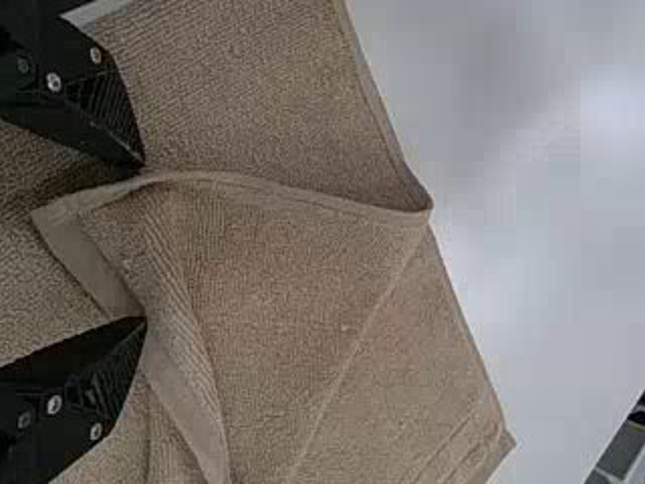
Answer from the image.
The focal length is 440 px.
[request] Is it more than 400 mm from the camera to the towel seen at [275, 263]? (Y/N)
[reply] N
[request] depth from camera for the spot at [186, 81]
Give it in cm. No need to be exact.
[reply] 19 cm
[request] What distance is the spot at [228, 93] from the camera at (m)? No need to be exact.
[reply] 0.20 m
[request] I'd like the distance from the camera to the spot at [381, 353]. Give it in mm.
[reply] 293 mm
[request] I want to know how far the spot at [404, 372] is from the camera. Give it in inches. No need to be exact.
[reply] 12 in
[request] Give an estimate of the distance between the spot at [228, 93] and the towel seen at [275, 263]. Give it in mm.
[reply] 87 mm
